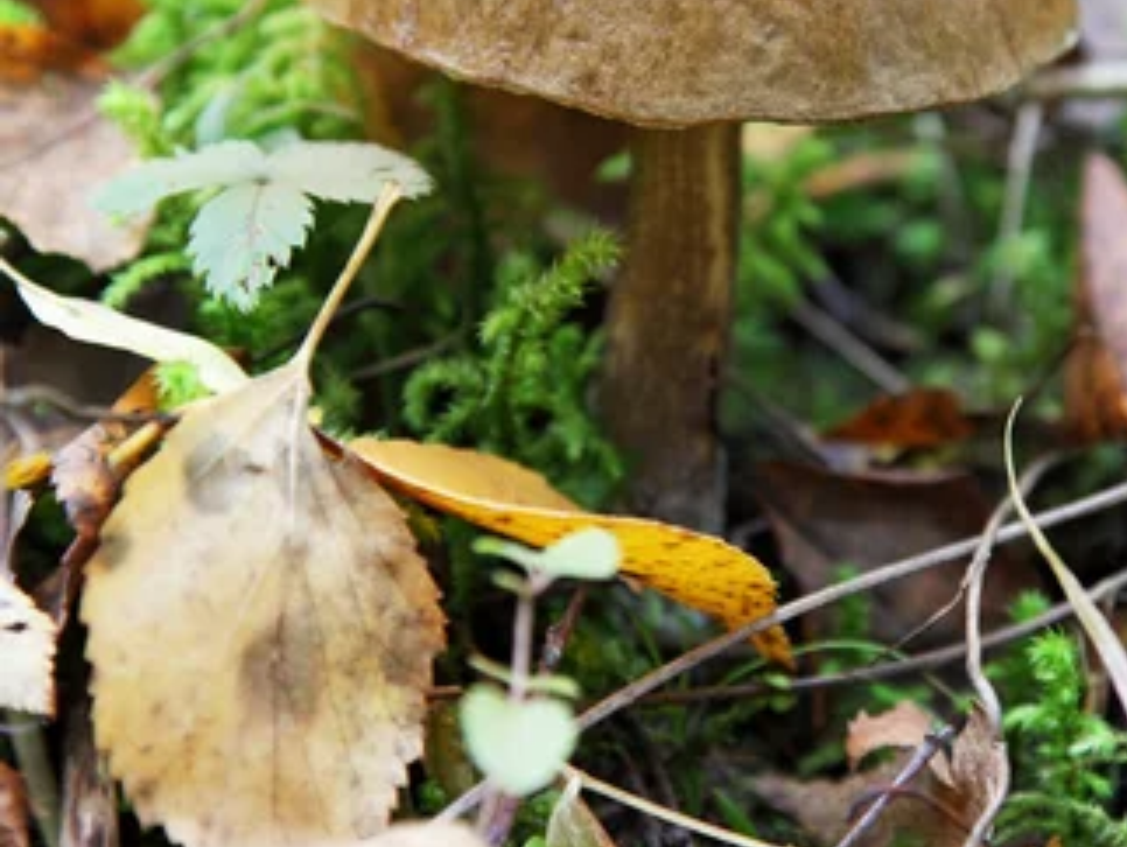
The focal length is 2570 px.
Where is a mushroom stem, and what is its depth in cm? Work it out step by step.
Pixel: (673, 320)
Opposite edges: (666, 516), (684, 131)
Apparent size = √((684 - 666)² + (516 - 131)²) = 385 px
True size ≈ 4.0 cm
Distance = focal length × true size / apparent size = 2570 × 4.0 / 385 = 26.7 cm
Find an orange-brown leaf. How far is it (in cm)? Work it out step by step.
Pixel: (561, 516)
Opposite edges: (355, 442), (785, 635)
Apparent size = √((785 - 355)² + (635 - 442)²) = 471 px
True size ≈ 4.2 cm
Distance = focal length × true size / apparent size = 2570 × 4.2 / 471 = 22.9 cm
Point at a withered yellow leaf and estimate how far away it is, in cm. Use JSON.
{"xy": [257, 631], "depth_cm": 20.8}
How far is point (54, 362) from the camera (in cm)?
24.9
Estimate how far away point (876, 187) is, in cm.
34.1
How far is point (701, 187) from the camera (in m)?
0.262
